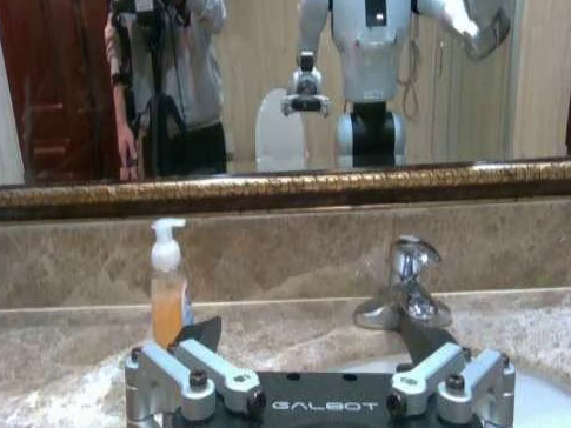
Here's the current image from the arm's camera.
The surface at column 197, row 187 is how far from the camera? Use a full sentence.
Relative to the camera, the surface at column 197, row 187 sits at a depth of 57.0 centimetres.
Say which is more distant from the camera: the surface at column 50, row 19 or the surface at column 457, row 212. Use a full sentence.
For the surface at column 50, row 19 versus the surface at column 457, row 212, the deeper object is the surface at column 50, row 19.
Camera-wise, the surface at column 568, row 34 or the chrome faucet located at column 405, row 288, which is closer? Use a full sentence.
Weighing the surface at column 568, row 34 against the chrome faucet located at column 405, row 288 for camera distance, the nearer is the chrome faucet located at column 405, row 288.
